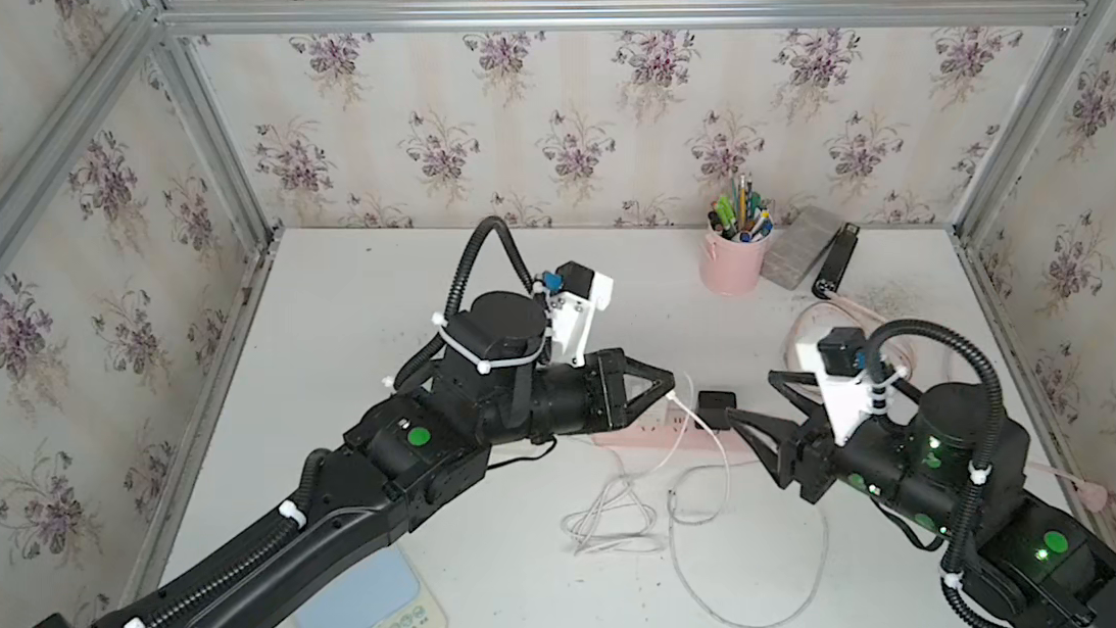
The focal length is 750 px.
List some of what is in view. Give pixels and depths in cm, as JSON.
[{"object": "pink metal pen bucket", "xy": [730, 268], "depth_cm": 111.4}, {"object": "aluminium enclosure frame", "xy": [160, 23], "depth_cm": 93.1}, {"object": "black stapler", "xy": [841, 246], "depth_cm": 118.8}]
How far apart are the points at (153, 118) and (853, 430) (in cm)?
94.0
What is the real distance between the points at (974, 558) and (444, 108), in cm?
88.4
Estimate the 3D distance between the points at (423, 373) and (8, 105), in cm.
53.2
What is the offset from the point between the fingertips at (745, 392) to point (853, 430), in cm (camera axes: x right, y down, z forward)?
7.0, 2.0, -8.3
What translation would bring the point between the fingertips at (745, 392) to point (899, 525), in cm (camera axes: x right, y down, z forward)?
10.8, 9.8, -8.1
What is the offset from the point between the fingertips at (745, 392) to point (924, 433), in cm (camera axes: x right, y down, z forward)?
9.1, 0.8, -16.7
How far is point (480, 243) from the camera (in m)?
0.54
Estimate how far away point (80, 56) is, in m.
0.84
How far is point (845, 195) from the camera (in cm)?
123.0
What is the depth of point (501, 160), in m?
1.16
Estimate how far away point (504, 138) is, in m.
1.14
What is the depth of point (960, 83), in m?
1.08
